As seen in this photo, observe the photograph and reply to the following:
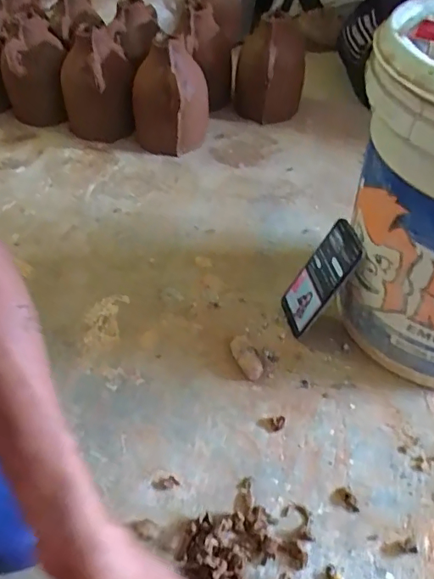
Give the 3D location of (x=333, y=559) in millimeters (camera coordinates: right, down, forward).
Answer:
(115, 265, 495)

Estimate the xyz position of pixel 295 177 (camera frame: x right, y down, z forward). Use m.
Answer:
(0.152, -0.218, 0.947)

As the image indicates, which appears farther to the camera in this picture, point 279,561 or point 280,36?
point 280,36

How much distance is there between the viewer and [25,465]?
1.191ft

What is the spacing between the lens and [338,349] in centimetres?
66.2

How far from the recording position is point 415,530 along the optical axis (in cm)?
51.6

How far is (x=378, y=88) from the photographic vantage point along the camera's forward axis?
0.472 meters

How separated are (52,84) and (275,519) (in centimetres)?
91.7

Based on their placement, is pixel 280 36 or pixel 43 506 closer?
pixel 43 506

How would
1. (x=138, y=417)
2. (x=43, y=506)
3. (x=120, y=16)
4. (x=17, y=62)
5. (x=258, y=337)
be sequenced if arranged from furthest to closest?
(x=120, y=16) → (x=17, y=62) → (x=258, y=337) → (x=138, y=417) → (x=43, y=506)

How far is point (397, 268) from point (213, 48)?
0.778 m

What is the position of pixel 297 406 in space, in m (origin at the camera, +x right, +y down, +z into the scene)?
(0.098, 0.142, 0.608)

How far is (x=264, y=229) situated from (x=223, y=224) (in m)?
0.070

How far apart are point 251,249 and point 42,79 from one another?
59.5 centimetres

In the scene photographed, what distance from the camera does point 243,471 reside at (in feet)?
1.820

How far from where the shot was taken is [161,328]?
0.676 metres

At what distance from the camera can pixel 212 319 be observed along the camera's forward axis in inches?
27.43

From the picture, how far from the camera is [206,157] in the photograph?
3.182 feet

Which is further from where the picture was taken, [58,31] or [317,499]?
[58,31]

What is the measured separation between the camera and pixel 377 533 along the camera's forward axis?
51.2cm

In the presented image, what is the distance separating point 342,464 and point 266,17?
87.5cm

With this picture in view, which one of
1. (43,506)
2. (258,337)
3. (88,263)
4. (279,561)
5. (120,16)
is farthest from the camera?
(120,16)

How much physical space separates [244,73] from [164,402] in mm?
838
